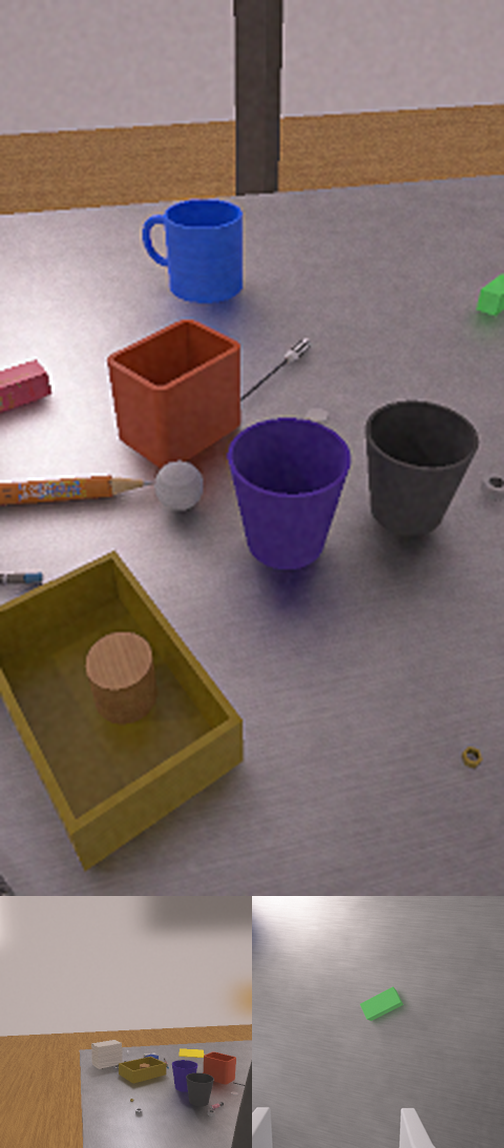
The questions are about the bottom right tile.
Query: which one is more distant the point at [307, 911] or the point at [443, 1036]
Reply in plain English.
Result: That would be the point at [307, 911].
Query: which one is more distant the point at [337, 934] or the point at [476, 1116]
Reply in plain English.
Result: That would be the point at [337, 934].
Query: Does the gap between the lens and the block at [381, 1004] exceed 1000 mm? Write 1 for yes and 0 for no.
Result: 0
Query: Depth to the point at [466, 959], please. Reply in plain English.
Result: Approximately 417 mm.
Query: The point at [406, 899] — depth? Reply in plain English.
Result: Approximately 443 mm.
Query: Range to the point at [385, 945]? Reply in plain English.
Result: Estimated at 444 mm.
